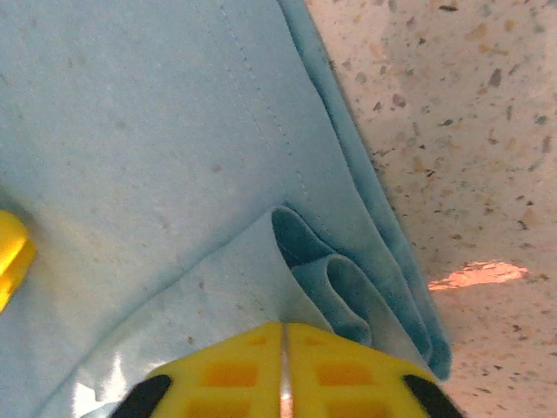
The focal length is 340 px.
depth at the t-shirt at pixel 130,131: 11 centimetres.
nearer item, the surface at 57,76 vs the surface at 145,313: The surface at 57,76.
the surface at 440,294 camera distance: 9 centimetres.
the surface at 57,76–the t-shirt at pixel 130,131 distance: 3 centimetres.
